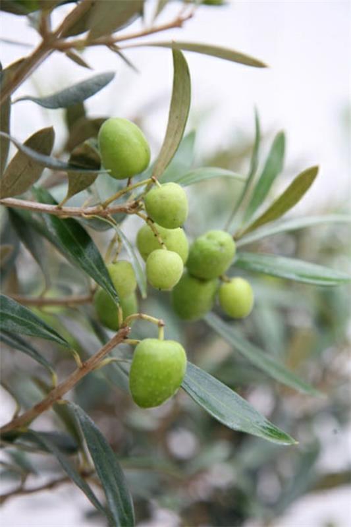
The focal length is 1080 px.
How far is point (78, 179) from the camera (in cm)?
34.6
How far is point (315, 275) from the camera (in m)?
0.411
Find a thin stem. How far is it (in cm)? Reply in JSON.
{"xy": [53, 300], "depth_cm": 42.5}
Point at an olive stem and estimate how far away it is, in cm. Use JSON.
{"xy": [124, 192], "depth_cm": 32.7}
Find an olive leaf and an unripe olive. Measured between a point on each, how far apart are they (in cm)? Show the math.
Olive leaf: at (206, 51), depth ≈ 33.2 cm
Unripe olive: at (156, 371), depth ≈ 30.9 cm
Offset in the image plane ≈ 9.8 cm
Depth offset = 33.2 - 30.9 = 2.3 cm
Total distance = √(offset in the image plane² + depth offset²) = √(9.8² + 2.3²) = 10.1 cm
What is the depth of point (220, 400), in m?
0.338
